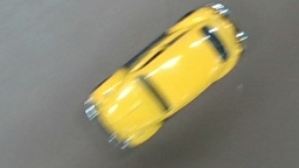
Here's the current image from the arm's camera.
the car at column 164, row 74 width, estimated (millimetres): 45
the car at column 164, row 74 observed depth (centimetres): 28.6
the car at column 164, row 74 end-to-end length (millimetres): 109
